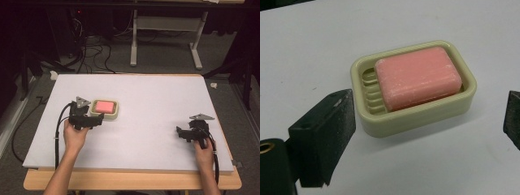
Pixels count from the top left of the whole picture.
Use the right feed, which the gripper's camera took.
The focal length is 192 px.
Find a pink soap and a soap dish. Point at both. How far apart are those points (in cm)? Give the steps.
Pink soap: at (418, 77), depth ~ 18.1 cm
Soap dish: at (413, 116), depth ~ 18.0 cm
Gap across the image ~ 3.7 cm
Depth gap = 18.1 - 18.0 = 0.1 cm
Straight-line distance = sqrt(gap across the image**2 + depth gap**2) = sqrt(3.7**2 + 0.1**2) = 3.7 cm
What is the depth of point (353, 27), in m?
0.289
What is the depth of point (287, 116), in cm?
20.7
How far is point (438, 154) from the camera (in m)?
0.186
